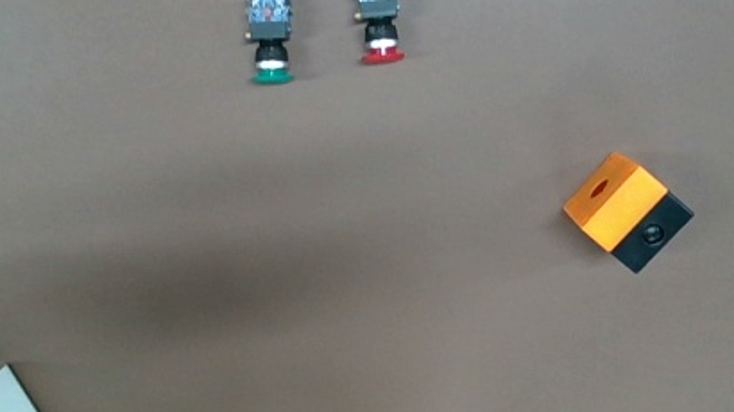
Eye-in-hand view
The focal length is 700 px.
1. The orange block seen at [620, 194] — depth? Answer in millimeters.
583
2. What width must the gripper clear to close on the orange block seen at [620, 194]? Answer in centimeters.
7.0
